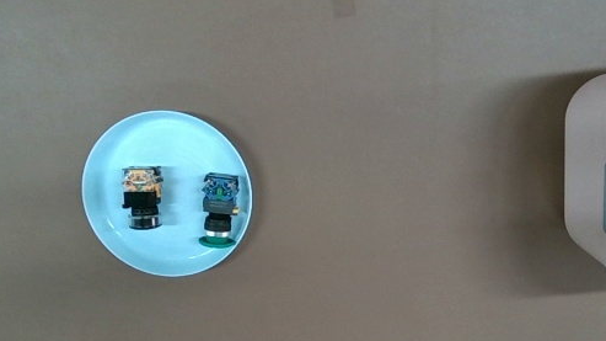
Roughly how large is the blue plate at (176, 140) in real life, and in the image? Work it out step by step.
Real size ≈ 18.3 cm
Edge pixels: (82, 193), (251, 193)
Size in pixels = 251 - 82 = 169 px
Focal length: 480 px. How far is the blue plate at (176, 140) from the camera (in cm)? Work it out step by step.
Distance = focal length · real size / size in pixels = 480 · 18.3 / 169 = 52.0 cm
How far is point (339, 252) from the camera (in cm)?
55.0
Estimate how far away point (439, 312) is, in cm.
56.7
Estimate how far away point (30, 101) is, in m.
0.510
